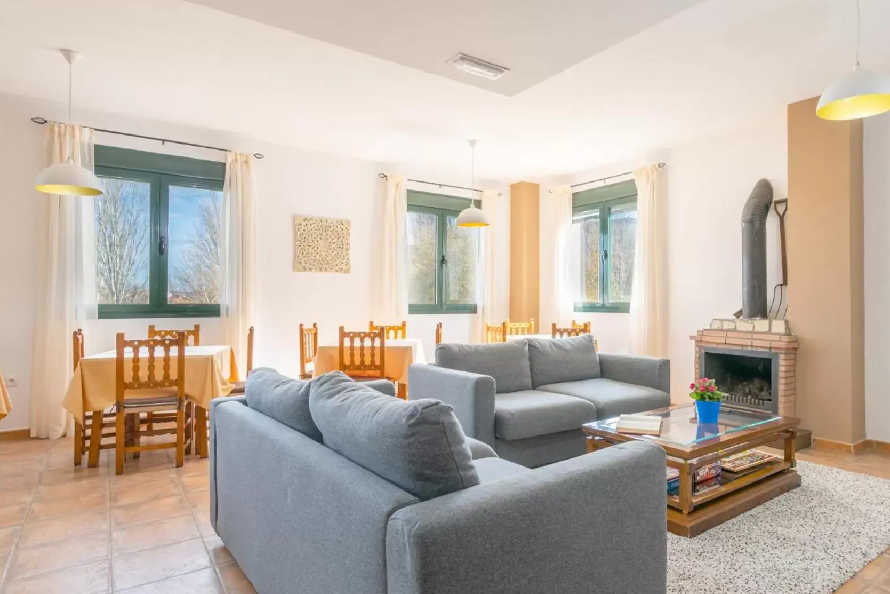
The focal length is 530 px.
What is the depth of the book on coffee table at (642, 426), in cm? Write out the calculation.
Edge pixels: (616, 422), (661, 426)
Real size ~ 23.8 cm
Size in pixels = sqrt((661 - 616)**2 + (426 - 422)**2) = 45 px
Distance = focal length * real size / size in pixels = 530 * 23.8 / 45 = 280.3 cm
